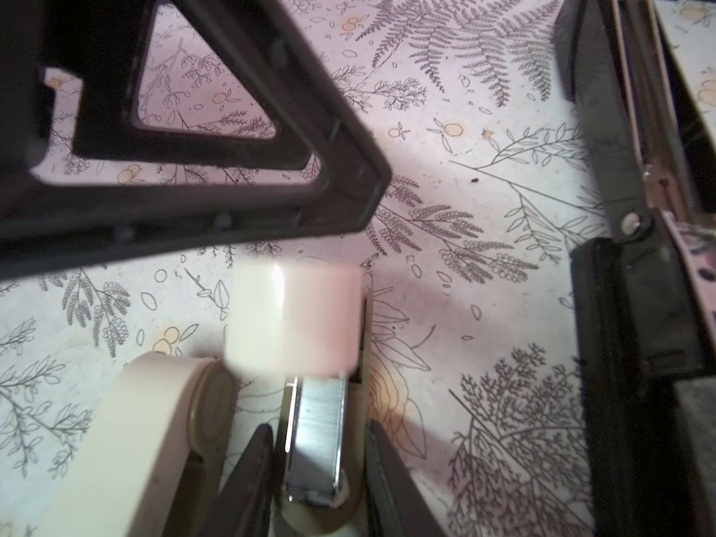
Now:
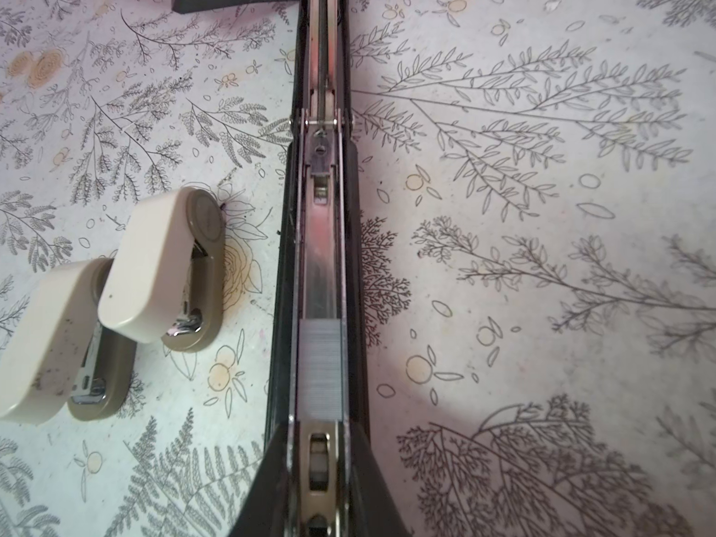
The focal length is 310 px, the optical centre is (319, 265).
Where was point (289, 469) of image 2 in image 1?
on the gripper
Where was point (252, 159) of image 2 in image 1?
[402, 248]
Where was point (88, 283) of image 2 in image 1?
[185, 407]
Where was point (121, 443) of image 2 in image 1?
out of view
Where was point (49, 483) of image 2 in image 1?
out of view
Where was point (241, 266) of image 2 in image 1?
[391, 404]
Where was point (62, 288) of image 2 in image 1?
[150, 415]
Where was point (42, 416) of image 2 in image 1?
out of view
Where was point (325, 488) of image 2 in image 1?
on the gripper
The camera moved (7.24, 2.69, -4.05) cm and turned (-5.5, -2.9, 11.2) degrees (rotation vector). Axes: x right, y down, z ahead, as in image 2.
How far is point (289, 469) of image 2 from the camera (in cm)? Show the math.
In image 1: it moves with the camera, so can't triangulate
Estimated depth ~ 7.0 cm
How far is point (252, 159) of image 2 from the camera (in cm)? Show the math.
In image 1: (402, 248)
Lens distortion: small
Without the rotation = (402, 248) rotated by (5.5, 2.9, -11.2) degrees = (412, 200)
Parallax in x = 412 - 252 = 160 px
Pixels from centre = 412 - 319 = 93 px
Depth = (focal length * move right - pixels from centre * move ahead) / parallax = (310 * 7.24 - 93 * (-4.05)) / 160 = (2244.4 - (-376.65)) / 160 = 2621.05 / 160 = 16.4 cm
